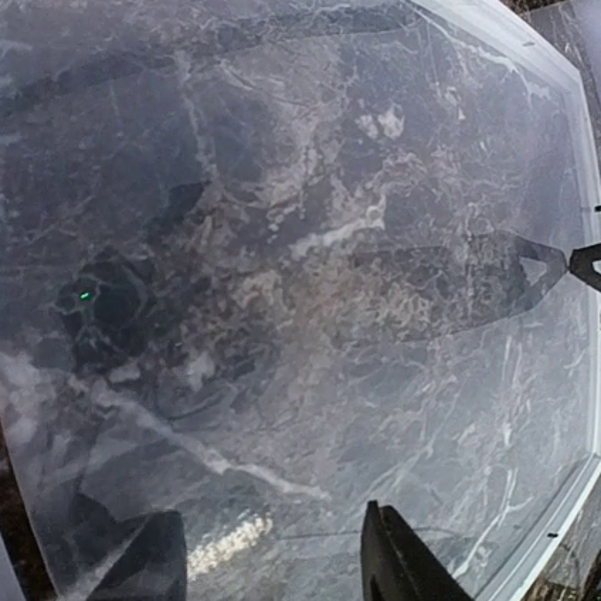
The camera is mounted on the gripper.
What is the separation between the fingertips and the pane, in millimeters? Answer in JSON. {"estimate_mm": 78}
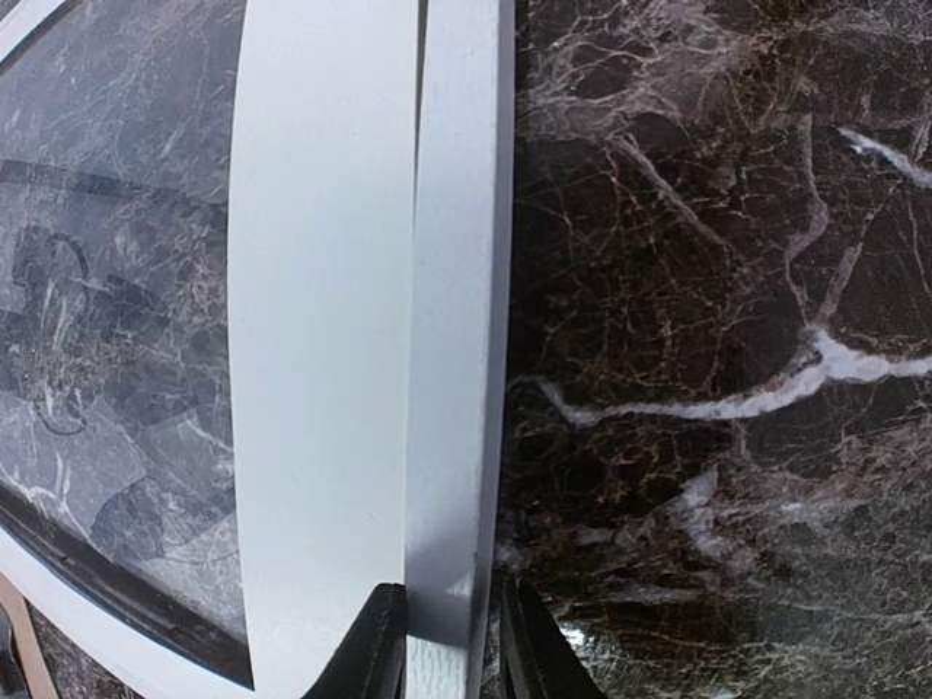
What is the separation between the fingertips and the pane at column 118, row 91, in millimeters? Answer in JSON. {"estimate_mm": 203}
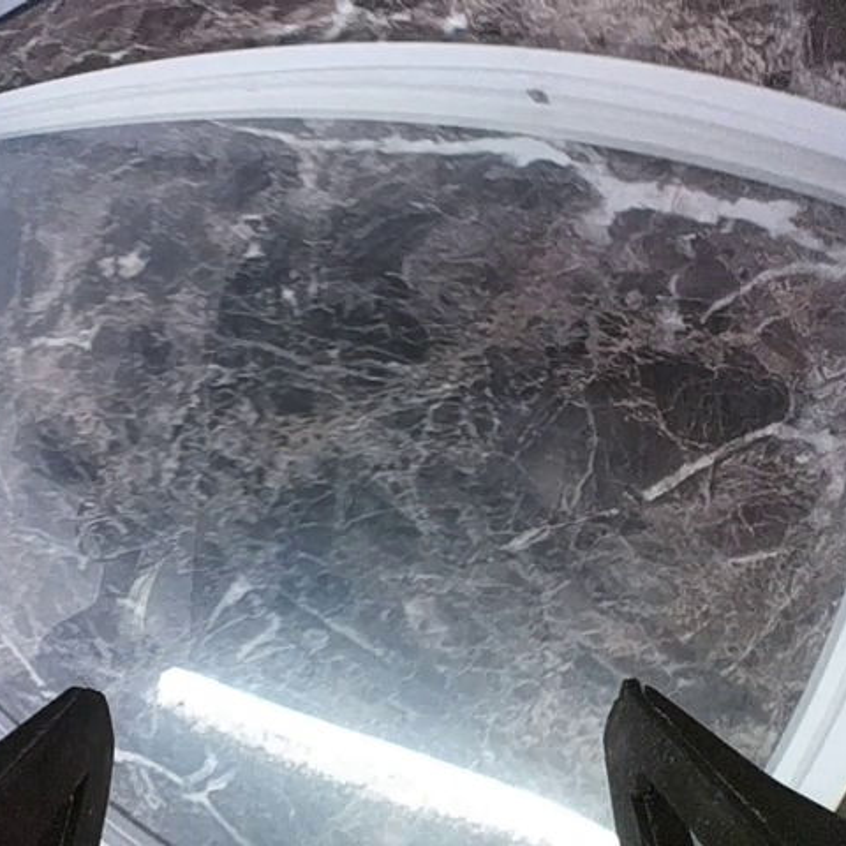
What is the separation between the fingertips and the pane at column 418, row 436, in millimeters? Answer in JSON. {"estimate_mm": 90}
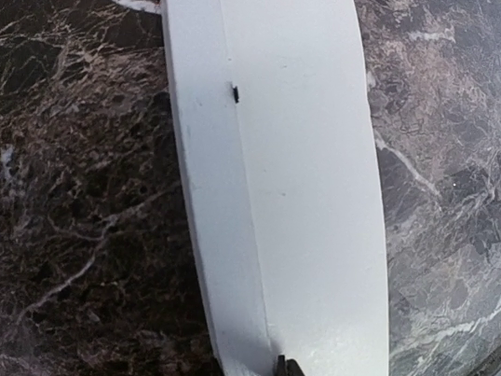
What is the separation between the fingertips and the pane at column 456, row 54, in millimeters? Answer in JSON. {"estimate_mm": 177}
